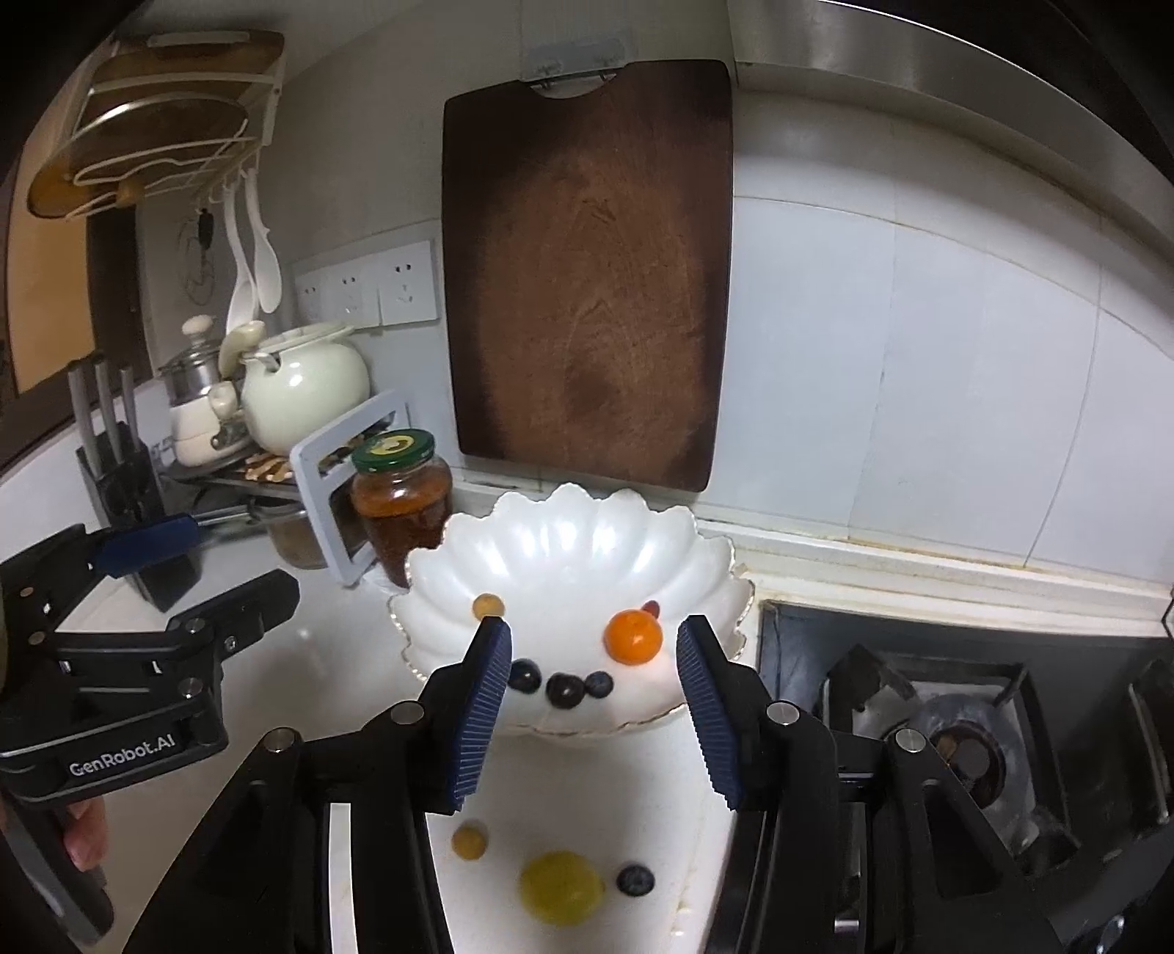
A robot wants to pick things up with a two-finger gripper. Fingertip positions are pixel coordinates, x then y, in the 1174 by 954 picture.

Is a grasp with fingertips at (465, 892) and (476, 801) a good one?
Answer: Yes

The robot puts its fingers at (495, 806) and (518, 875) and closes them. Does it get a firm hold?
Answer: No

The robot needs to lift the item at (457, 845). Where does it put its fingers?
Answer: [[448, 865], [496, 826]]

